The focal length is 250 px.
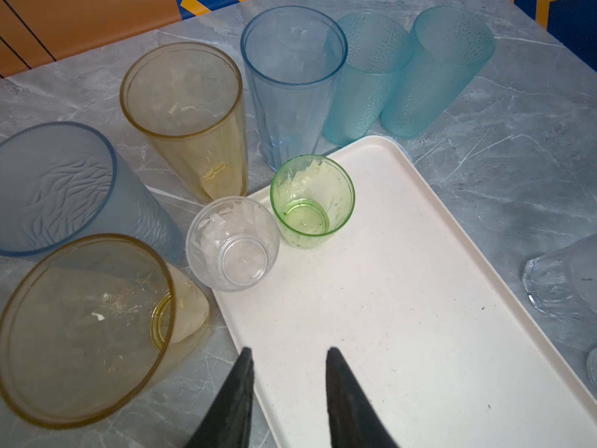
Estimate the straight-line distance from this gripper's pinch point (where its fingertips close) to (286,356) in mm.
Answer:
167

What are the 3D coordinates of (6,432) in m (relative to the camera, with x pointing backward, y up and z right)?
(-0.213, -0.171, -0.256)

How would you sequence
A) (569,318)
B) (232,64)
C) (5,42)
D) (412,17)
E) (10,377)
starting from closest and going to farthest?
(10,377), (232,64), (569,318), (5,42), (412,17)

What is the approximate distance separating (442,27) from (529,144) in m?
0.213

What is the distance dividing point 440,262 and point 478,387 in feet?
0.374

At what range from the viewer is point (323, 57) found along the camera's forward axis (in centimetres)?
22.7

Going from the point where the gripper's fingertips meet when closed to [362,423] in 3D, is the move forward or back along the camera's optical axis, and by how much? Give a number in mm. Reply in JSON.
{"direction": "back", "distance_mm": 33}

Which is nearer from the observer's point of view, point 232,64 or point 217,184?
point 232,64

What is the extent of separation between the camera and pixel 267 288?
264mm

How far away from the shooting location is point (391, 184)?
0.316 meters

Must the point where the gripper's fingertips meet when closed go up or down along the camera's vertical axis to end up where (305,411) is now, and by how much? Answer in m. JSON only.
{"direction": "down", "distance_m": 0.111}

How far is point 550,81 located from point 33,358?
0.650m

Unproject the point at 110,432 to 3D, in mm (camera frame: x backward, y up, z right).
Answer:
(-219, -172, -166)

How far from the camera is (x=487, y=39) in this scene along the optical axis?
24.8 cm

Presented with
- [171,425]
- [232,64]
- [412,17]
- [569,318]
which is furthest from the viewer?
[412,17]

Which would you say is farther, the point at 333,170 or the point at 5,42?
the point at 5,42

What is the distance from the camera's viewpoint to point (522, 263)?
29.8 cm

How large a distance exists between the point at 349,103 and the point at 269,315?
218mm

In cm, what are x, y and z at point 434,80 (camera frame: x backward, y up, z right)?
(-25.0, 13.2, 13.4)

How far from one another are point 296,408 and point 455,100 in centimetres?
42.3

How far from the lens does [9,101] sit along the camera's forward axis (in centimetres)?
32.1

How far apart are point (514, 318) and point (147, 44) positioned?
583 millimetres

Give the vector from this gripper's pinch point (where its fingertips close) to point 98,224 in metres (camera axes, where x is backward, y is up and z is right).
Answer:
(-0.045, 0.049, -0.111)

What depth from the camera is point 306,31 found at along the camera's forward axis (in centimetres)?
21.7

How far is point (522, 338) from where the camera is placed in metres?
0.268

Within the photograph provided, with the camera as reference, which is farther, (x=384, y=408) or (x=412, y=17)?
(x=412, y=17)

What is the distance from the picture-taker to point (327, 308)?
10.34 inches
